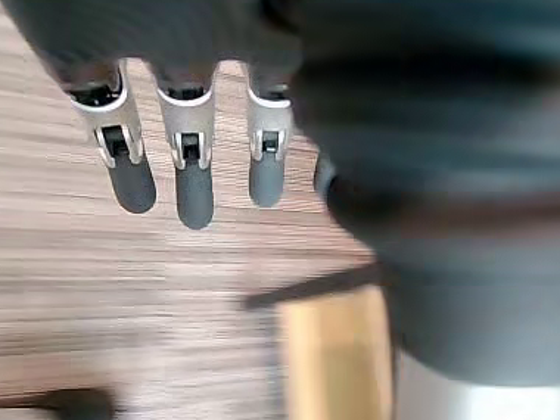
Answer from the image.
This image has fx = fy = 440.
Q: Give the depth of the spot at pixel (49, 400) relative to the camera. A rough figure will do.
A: about 470 mm
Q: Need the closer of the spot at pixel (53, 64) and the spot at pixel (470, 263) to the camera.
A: the spot at pixel (470, 263)
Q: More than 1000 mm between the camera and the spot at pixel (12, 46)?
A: no
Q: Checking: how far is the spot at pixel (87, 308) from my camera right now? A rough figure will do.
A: about 517 mm
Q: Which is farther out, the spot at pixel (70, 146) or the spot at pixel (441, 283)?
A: the spot at pixel (70, 146)
